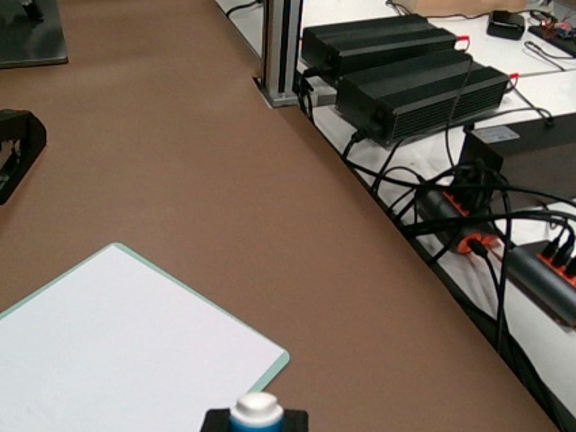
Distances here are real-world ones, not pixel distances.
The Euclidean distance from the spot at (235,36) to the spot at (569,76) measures 61 cm.
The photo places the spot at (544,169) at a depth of 61 cm.
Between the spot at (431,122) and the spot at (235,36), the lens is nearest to the spot at (431,122).
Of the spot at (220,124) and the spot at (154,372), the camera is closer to the spot at (154,372).
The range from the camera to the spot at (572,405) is 43 cm.
